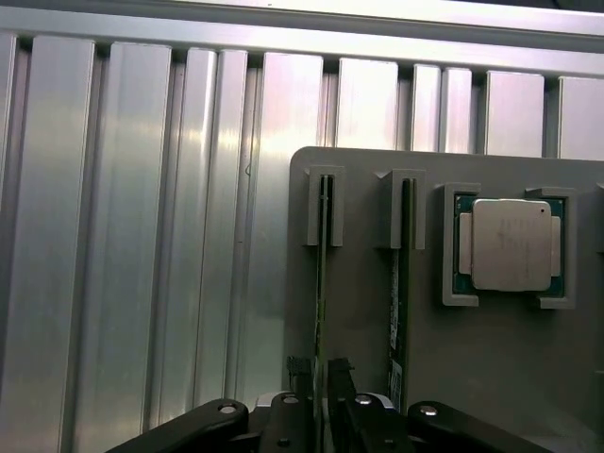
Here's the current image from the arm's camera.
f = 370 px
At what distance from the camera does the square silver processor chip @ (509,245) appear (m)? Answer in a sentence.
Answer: From the viewpoint of this photo, the square silver processor chip @ (509,245) is 0.172 m away.
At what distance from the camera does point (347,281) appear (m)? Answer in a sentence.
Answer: From the viewpoint of this photo, point (347,281) is 0.181 m away.
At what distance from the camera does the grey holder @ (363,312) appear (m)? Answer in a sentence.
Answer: From the viewpoint of this photo, the grey holder @ (363,312) is 0.181 m away.
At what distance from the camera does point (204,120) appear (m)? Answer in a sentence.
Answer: From the viewpoint of this photo, point (204,120) is 0.192 m away.
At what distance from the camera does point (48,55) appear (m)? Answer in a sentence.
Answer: From the viewpoint of this photo, point (48,55) is 0.189 m away.
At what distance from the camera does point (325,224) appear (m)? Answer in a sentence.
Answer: From the viewpoint of this photo, point (325,224) is 0.161 m away.
